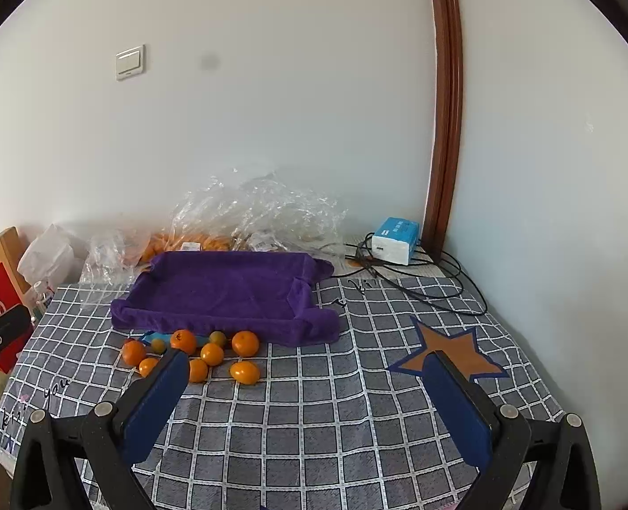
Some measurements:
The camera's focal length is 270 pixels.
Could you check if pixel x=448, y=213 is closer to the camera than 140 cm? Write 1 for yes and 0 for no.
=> 1
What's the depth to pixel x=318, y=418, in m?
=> Somewhere near 0.284 m.
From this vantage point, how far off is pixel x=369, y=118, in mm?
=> Approximately 610 mm.
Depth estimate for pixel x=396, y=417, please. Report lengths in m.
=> I'd estimate 0.276 m.
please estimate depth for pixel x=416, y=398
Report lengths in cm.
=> Approximately 29.9 cm.
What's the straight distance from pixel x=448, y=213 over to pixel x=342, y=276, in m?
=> 0.376 m
